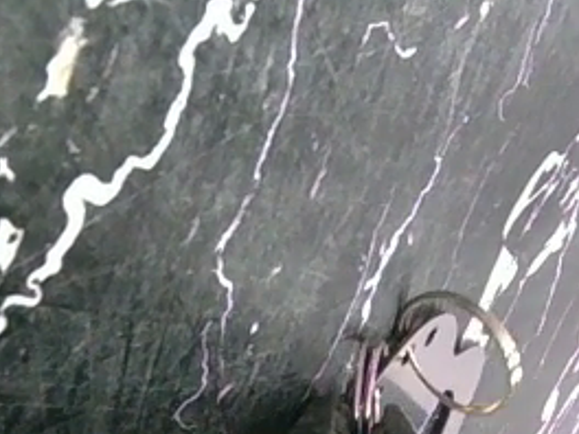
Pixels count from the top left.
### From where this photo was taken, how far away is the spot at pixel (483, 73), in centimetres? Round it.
13 cm.

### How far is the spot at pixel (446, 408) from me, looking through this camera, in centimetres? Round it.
20 cm.

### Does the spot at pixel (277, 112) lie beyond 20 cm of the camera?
No.

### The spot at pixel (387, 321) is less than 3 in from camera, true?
No.

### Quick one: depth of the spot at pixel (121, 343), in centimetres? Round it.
9 cm.

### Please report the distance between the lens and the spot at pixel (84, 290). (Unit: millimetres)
85 mm.

